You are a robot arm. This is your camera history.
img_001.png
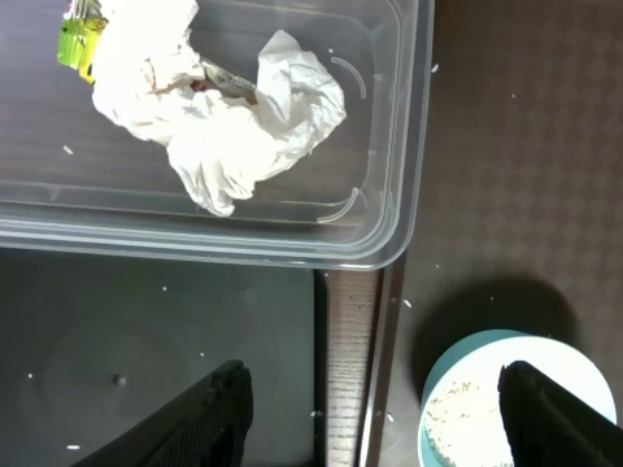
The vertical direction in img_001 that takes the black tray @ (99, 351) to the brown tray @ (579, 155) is up.
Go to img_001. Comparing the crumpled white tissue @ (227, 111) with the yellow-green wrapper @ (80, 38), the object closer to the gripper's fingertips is the crumpled white tissue.
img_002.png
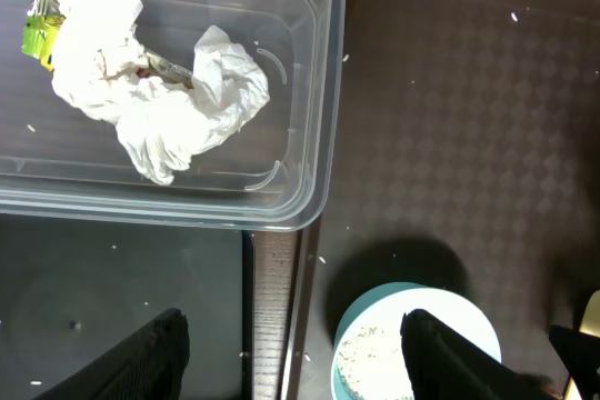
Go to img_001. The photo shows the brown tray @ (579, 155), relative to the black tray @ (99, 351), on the right.
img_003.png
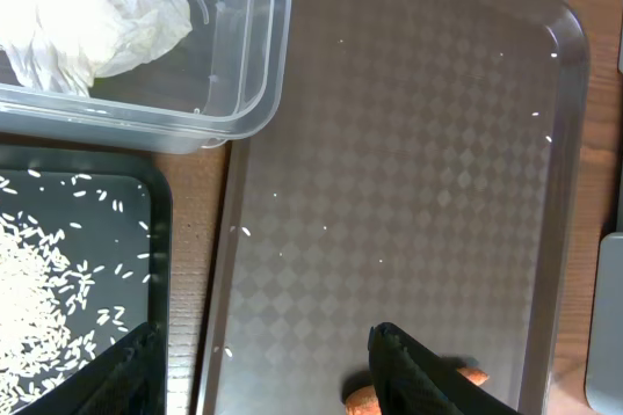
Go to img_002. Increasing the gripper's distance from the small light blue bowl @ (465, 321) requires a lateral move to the left.
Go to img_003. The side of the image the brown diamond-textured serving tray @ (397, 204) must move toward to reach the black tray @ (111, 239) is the left.
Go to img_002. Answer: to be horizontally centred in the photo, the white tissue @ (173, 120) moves right.
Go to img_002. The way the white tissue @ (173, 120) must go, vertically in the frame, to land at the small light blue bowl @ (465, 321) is down.
